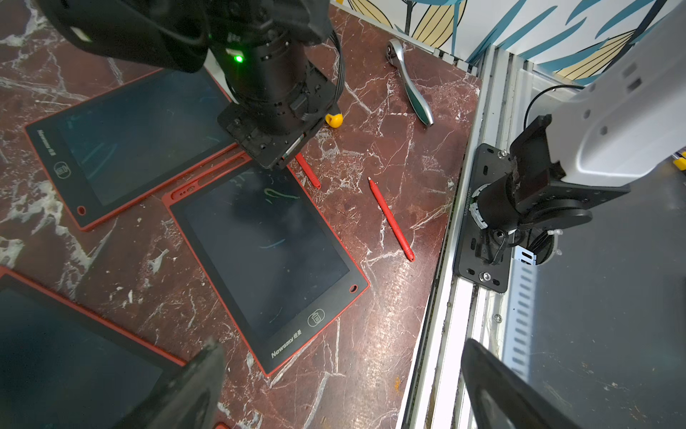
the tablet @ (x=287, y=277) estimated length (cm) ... 22.5
